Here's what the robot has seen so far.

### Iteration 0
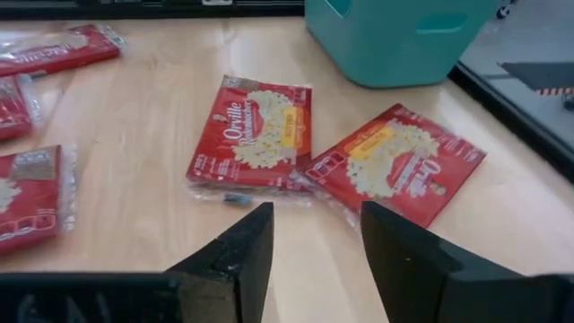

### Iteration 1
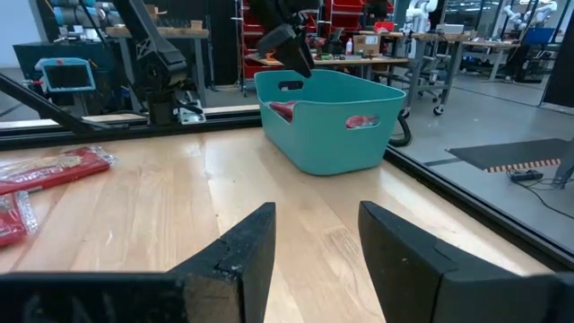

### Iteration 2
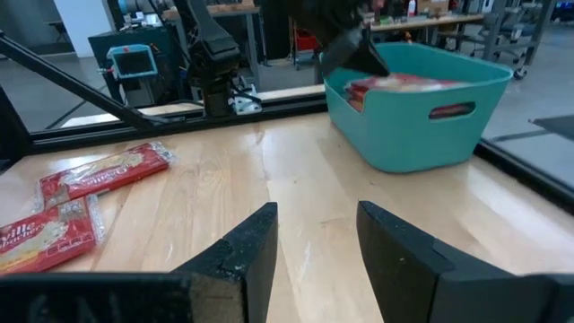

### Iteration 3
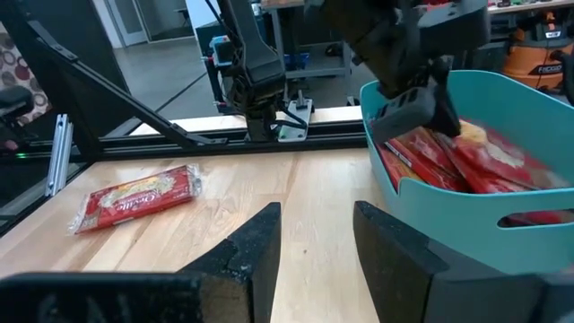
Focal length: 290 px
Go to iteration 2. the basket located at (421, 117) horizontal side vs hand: right
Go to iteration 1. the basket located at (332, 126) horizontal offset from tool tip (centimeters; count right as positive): 4.8
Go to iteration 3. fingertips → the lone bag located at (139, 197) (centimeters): 40.7
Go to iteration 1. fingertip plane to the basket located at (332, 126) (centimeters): 29.4
